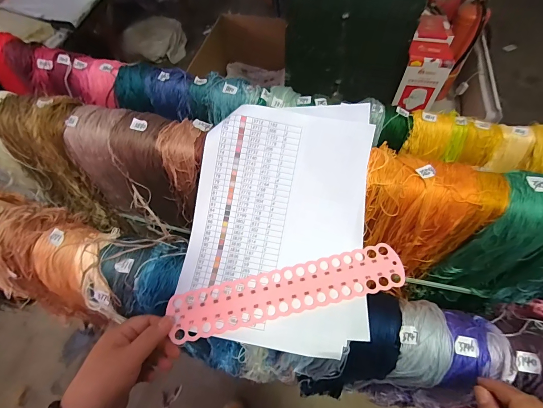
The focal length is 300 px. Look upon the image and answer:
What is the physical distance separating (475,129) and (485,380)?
1.409ft

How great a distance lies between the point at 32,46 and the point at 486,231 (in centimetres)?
91.7

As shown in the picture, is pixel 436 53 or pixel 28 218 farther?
pixel 436 53

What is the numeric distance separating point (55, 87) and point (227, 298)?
2.019 feet

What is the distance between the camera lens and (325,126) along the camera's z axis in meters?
0.392

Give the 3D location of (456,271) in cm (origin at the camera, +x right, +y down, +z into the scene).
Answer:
(31.1, 11.4, 51.2)

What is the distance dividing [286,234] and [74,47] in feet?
5.710

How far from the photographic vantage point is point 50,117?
46.4 cm

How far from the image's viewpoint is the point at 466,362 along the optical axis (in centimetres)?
34.8

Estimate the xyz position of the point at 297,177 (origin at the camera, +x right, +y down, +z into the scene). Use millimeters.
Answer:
(35, -35, 402)

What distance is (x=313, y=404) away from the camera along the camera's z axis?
121.3 cm

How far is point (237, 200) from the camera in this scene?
40.4 centimetres

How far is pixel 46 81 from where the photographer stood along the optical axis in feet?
2.127

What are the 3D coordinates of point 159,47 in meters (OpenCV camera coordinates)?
(-0.897, -1.247, 2.431)

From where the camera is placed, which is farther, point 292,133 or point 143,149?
point 143,149

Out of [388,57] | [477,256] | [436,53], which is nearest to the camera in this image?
[477,256]

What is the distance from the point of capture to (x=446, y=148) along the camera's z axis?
58.3 cm

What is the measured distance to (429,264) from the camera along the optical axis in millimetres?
515

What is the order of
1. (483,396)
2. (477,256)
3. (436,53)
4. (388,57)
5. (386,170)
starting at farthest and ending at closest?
(436,53), (388,57), (477,256), (386,170), (483,396)

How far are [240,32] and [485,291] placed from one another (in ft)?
5.937

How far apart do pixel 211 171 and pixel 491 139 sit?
0.513m

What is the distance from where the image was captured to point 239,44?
183.9 centimetres

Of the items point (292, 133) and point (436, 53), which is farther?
point (436, 53)
